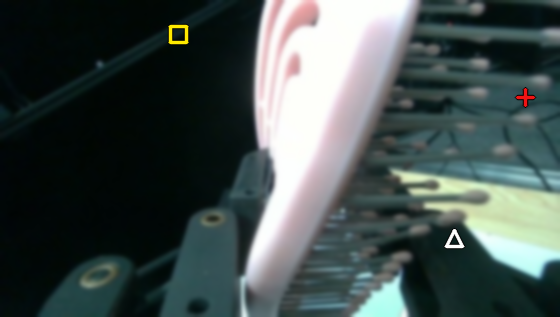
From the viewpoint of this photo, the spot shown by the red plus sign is 136.5 cm away.
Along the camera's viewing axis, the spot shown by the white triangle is 6.7 cm out.
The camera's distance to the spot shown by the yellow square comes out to 102.7 cm.
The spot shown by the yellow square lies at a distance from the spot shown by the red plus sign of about 158.5 cm.
